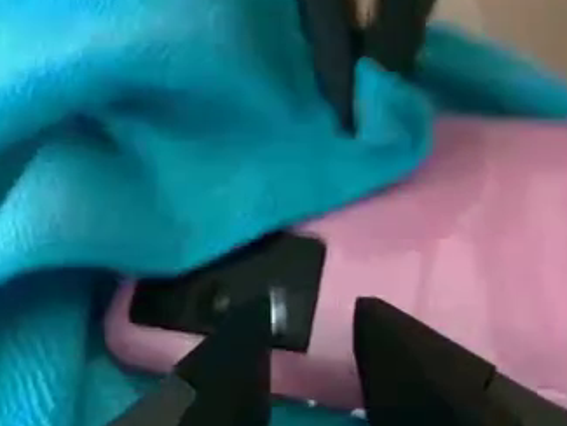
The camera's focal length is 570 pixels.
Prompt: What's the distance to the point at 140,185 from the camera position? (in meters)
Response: Approx. 0.128 m

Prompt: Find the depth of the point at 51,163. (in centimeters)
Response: Approx. 12.3 cm

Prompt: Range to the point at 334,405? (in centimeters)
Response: Approx. 11.1 cm

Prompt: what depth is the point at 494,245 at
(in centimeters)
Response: Approx. 11.6 cm

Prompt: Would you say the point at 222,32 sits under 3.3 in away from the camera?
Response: Nope

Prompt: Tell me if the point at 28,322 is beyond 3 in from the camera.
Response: Yep

